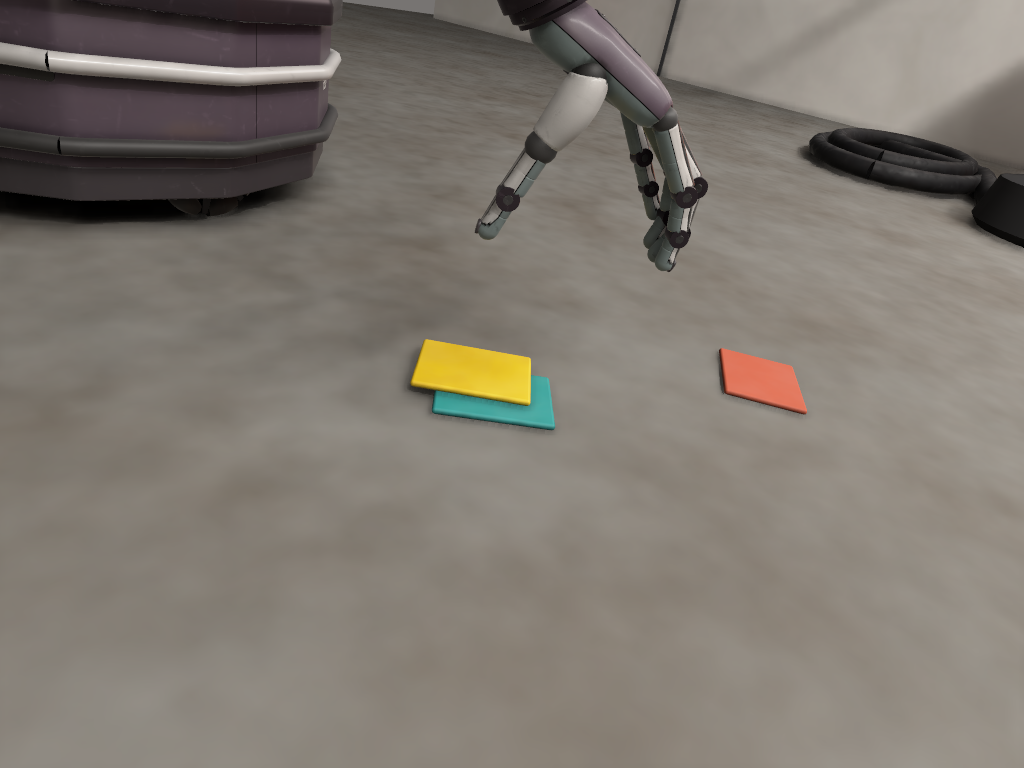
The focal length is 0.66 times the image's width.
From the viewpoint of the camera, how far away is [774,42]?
3.597m

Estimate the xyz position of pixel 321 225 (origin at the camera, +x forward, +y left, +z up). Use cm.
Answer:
(86.2, 23.9, 19.9)

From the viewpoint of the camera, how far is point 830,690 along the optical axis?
1.248ft

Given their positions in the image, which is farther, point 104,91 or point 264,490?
point 104,91

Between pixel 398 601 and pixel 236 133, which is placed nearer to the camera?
pixel 398 601

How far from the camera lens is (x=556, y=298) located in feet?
2.614

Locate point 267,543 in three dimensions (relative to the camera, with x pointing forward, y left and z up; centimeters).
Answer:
(39.7, 14.1, -9.2)

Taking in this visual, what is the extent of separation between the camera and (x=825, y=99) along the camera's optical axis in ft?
11.609

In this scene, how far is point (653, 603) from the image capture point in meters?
0.412

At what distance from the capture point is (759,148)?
2177mm

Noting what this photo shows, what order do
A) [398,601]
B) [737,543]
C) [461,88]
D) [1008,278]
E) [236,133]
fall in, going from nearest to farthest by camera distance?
[398,601], [737,543], [236,133], [1008,278], [461,88]

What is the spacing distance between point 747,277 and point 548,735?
0.813 meters

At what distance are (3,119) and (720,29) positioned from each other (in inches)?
152.13

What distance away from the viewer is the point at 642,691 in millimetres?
357

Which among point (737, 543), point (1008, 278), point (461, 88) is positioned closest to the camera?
point (737, 543)

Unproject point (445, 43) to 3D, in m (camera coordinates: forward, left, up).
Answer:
(3.312, 0.320, 1.640)

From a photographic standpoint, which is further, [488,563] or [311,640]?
[488,563]

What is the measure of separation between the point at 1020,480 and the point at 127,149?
90.4 cm

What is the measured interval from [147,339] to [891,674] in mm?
580

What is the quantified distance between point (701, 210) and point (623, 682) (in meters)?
1.106

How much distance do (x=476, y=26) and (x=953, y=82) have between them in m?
2.880

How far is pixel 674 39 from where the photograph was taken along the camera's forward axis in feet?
12.765

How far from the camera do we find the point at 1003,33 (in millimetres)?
3050
